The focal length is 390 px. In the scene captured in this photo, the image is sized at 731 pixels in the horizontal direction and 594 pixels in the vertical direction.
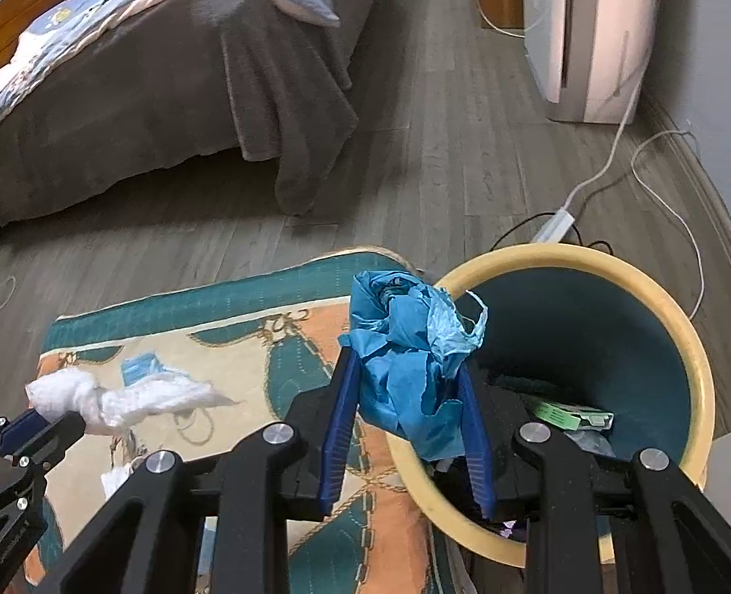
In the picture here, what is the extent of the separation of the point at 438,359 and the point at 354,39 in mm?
1192

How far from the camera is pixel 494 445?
7.6 centimetres

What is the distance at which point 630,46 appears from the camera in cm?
56.6

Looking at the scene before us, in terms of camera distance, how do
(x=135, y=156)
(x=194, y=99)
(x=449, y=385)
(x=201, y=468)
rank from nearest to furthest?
(x=201, y=468)
(x=449, y=385)
(x=194, y=99)
(x=135, y=156)

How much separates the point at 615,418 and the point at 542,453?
0.388 m

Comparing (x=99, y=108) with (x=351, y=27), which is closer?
(x=99, y=108)

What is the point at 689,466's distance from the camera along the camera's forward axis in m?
0.187

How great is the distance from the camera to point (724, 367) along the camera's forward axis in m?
0.415

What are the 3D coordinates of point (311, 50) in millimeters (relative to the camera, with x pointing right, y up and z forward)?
(-117, 470, 645)

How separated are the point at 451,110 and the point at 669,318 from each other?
804mm

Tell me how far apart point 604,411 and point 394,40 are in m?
1.361

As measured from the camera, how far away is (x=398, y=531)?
0.246 meters

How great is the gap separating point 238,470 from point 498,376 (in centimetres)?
40.8

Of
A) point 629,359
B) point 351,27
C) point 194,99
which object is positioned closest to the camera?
point 629,359

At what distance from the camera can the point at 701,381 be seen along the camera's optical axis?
0.709 feet

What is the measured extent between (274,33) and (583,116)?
2.343 feet

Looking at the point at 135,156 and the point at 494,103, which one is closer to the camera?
the point at 135,156

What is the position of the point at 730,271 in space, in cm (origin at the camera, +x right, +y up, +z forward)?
(63.2, 2.9, 46.4)

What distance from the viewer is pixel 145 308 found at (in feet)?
1.349

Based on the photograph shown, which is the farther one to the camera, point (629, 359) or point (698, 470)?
point (629, 359)

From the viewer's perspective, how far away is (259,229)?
79.5 cm

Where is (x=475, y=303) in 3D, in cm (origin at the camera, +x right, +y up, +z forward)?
(9.2, -0.6, 32.3)

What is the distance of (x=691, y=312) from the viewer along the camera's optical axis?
0.482m
